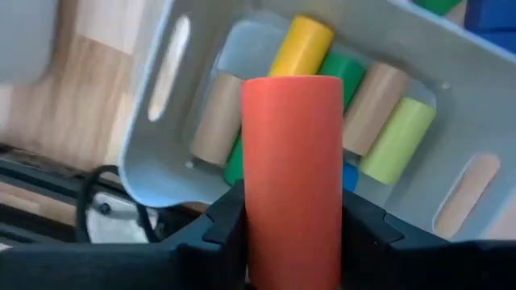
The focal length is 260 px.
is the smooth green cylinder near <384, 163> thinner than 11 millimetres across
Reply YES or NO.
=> NO
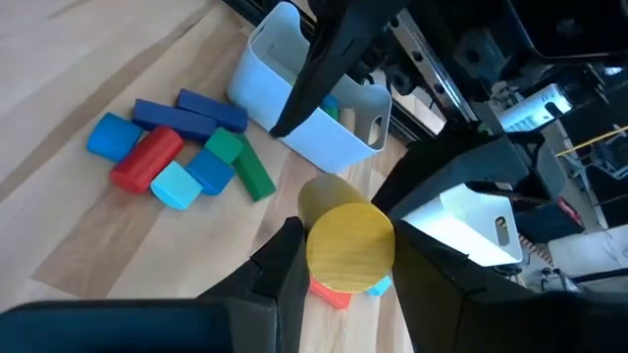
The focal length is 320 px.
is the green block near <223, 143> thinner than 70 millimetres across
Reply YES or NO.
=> YES
